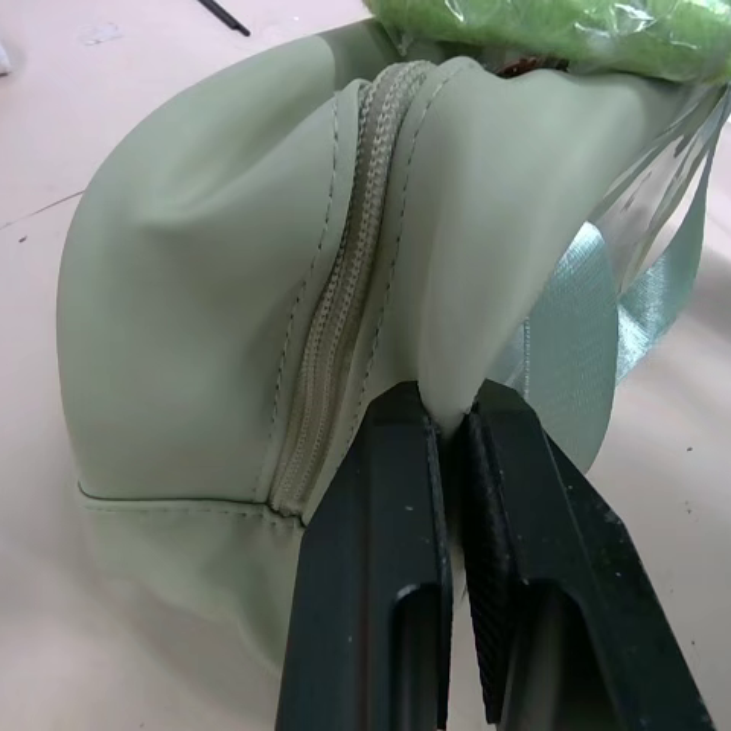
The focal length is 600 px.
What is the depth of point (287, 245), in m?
0.094
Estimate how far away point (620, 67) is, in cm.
9.9
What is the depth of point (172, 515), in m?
0.115
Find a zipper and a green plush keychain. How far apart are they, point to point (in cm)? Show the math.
Zipper: pixel (386, 98), depth ≈ 8.9 cm
Green plush keychain: pixel (663, 38), depth ≈ 9.6 cm
Difference in the image plane ≈ 4.7 cm
Depth difference = 9.6 - 8.9 = 0.7 cm
Straight-line distance = √(difference in the image plane² + depth difference²) = √(4.7² + 0.7²) = 4.8 cm
